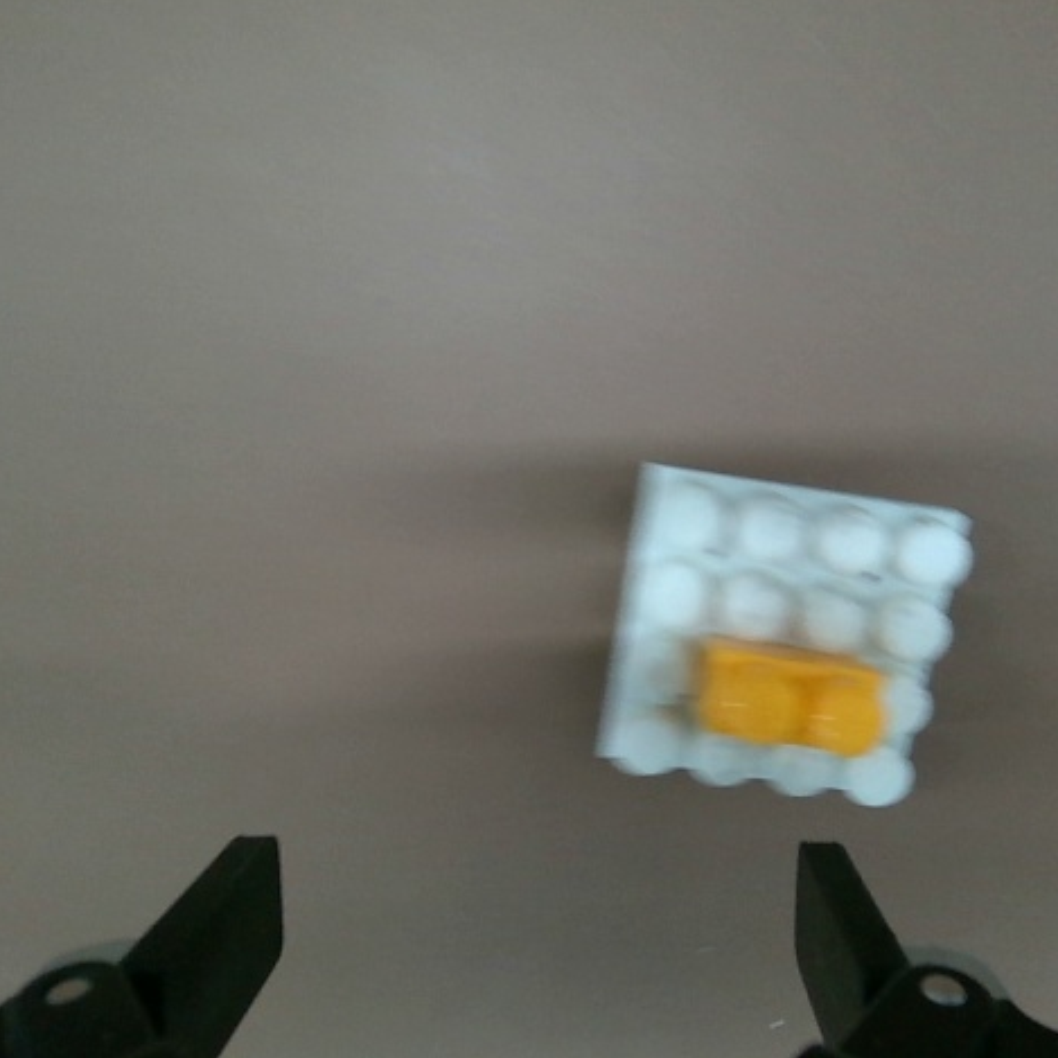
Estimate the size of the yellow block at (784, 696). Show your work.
Physical span ≈ 6.6 cm
Opposite edges: (700, 685), (881, 710)
Span in the image = √((881 − 700)² + (710 − 685)²) = 183 px
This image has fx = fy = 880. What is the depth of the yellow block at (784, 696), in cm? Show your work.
Distance = focal length × physical span ÷ span in the image = 880 × 6.6 ÷ 183 = 31.7 cm
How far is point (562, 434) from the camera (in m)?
0.348
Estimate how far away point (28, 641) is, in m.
0.368
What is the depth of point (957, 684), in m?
0.374
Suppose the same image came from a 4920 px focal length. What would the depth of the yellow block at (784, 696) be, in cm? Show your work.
Distance = focal length × physical span ÷ span in the image = 4920 × 6.6 ÷ 183 = 177.4 cm
